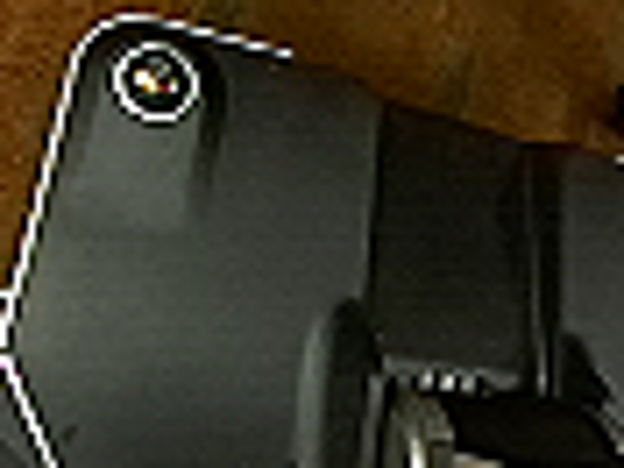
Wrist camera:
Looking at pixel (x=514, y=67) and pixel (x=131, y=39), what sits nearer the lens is pixel (x=131, y=39).
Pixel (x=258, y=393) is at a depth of 18 inches.
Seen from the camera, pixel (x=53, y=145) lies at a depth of 17 inches.
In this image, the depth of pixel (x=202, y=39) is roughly 19 inches.
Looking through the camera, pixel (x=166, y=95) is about 18 inches away.
